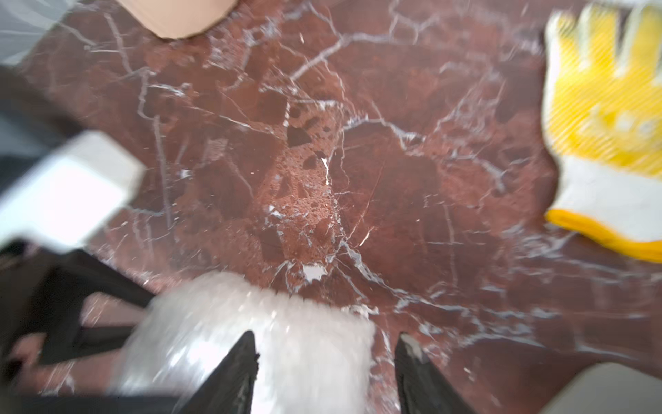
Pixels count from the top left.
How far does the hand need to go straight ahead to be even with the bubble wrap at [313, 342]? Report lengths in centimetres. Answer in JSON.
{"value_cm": 1.5}
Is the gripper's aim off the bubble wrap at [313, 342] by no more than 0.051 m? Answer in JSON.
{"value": true}
